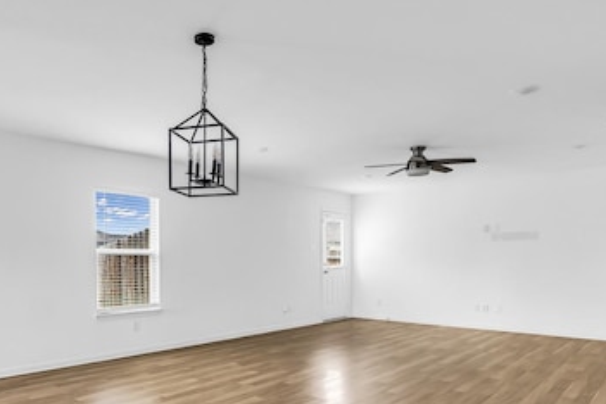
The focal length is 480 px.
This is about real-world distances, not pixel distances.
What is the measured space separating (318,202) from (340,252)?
1291mm

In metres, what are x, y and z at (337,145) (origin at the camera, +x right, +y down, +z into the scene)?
(0.34, -0.61, 5.78)

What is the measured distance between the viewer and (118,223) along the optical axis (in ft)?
17.9

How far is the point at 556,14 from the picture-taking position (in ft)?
9.85

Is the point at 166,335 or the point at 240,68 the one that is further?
the point at 166,335

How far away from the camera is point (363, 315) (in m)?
9.66

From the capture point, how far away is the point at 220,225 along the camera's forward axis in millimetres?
6832

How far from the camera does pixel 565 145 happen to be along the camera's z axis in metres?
6.25

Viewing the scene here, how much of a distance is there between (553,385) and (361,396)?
6.12 ft

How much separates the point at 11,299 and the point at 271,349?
3245 mm

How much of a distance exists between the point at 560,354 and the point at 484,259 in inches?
94.7

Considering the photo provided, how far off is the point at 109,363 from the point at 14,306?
1.24 metres

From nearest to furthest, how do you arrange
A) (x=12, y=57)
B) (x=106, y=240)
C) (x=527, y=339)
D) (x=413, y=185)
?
(x=12, y=57)
(x=106, y=240)
(x=527, y=339)
(x=413, y=185)

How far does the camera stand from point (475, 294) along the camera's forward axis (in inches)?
333

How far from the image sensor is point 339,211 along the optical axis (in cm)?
954

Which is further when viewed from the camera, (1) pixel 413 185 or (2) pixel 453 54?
(1) pixel 413 185

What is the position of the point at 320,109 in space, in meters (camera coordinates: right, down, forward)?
(0.10, -0.77, 4.40)

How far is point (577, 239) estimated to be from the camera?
25.6 ft

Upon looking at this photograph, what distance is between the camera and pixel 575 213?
25.7ft

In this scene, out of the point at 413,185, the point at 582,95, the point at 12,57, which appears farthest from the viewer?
the point at 413,185

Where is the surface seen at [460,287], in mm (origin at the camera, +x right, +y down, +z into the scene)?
(2566, 1507, 8633)

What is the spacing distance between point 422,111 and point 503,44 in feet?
4.33

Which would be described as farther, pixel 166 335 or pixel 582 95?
pixel 166 335
